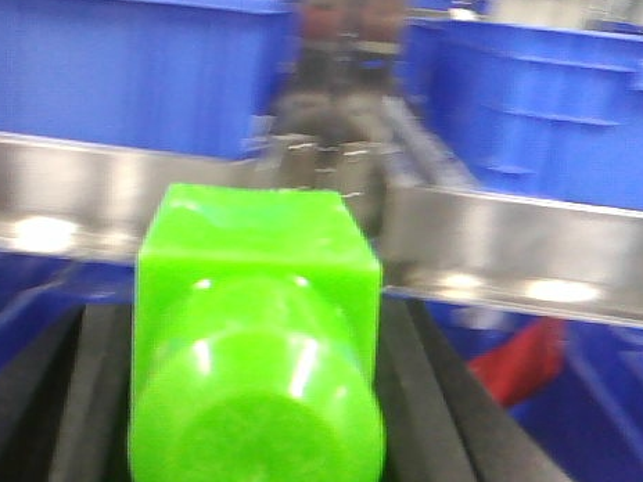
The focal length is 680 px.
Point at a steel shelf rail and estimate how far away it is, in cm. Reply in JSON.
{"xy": [14, 190], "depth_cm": 62.8}
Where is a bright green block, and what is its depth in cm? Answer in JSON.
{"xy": [255, 364], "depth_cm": 7.9}
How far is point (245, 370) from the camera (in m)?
0.078
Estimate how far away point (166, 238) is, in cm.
9.4
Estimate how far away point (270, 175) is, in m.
0.637
